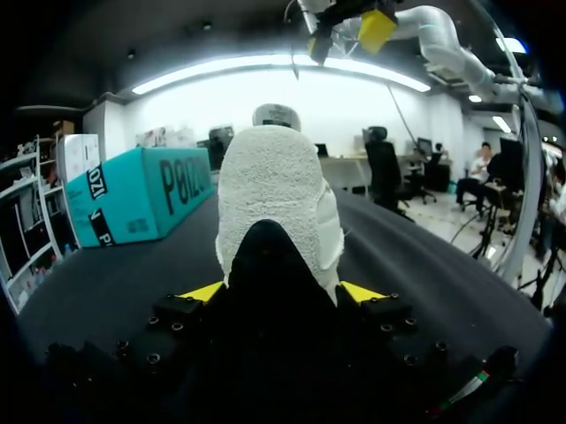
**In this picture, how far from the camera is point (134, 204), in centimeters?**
23.7 cm

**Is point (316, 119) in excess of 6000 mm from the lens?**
nope

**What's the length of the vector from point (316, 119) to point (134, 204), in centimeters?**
318.6 cm

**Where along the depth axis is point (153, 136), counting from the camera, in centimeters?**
254.1 cm

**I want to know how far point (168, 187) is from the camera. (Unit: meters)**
0.304 m

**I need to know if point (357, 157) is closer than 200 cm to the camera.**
nope

